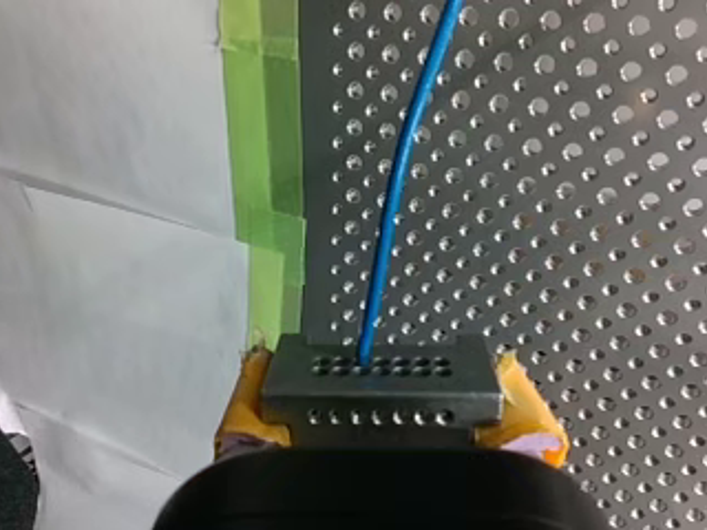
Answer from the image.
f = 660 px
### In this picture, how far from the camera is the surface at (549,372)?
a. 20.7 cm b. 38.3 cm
b. 38.3 cm

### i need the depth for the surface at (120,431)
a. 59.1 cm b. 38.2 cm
a. 59.1 cm

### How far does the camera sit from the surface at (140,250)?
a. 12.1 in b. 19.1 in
b. 19.1 in

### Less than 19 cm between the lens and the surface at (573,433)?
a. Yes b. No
b. No

